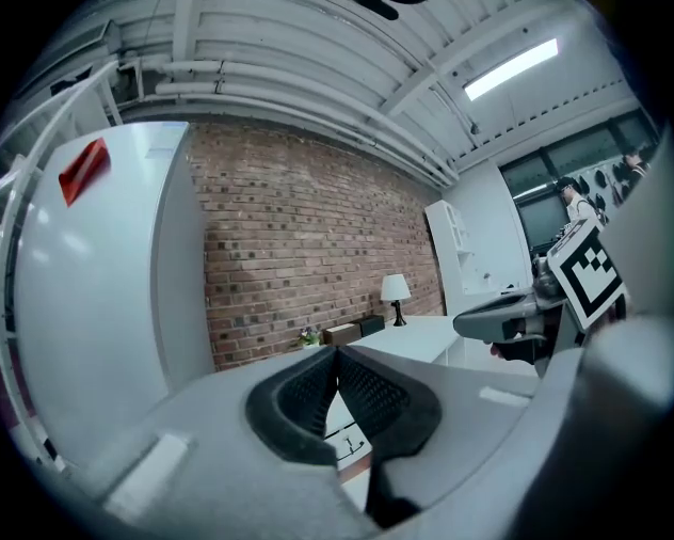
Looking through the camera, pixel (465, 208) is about 2.343 m away.
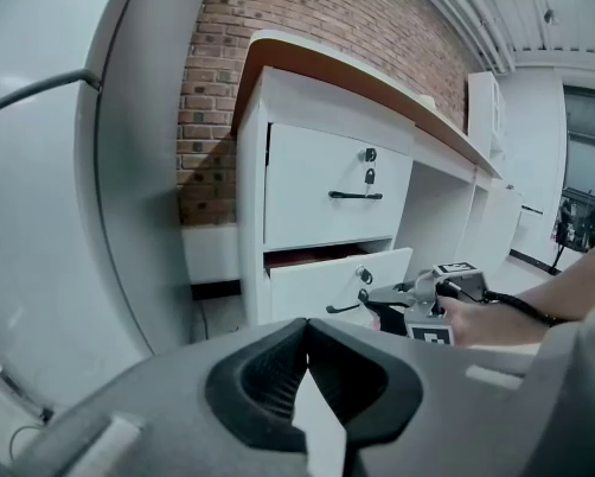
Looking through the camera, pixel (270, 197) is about 0.247 m away.
